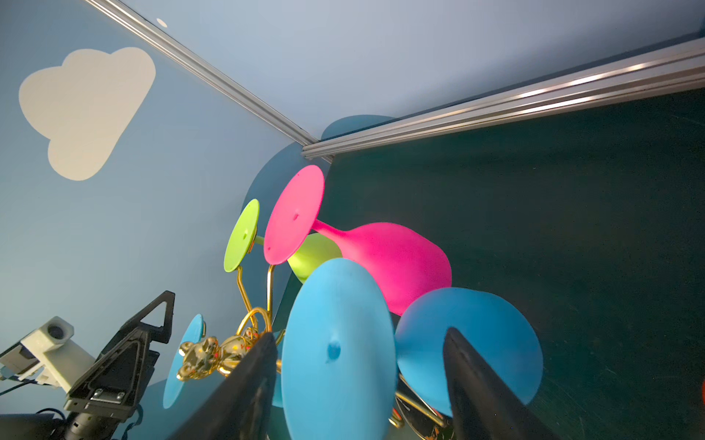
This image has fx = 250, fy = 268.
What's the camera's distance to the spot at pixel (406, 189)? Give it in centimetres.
about 54.2 cm
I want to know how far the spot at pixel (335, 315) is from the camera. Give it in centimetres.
about 11.5 cm
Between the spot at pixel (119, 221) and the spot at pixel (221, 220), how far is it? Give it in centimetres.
about 21.2 cm
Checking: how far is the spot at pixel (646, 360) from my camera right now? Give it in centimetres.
about 23.3 cm
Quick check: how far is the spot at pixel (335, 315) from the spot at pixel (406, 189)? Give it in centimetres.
about 45.0 cm
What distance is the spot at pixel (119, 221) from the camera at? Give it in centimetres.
about 58.2 cm
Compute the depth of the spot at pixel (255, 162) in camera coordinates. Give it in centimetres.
about 76.0 cm
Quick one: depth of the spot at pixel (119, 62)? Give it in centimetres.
about 56.6 cm
